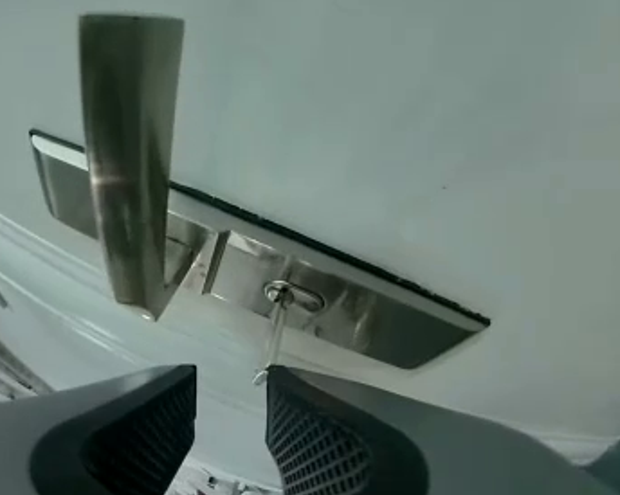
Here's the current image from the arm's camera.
Relative to the camera, pixel <179, 319> is deeper than the key at <276, 297> by 55 millimetres.
Looking at pixel <287, 144> and the lock plate at <377, 310>, the camera sits closer to pixel <287, 144>.
The segment joining pixel <473, 238> and the key at <276, 297> has a length of 110 millimetres.
From pixel <287, 144> to pixel <339, 242> it is 57 millimetres.
Of the two, pixel <118, 371> and pixel <54, 220>, the one nearest the camera is pixel <54, 220>.
Comparing pixel <415, 359> with pixel <473, 238>, the nearer to the camera is pixel <473, 238>.
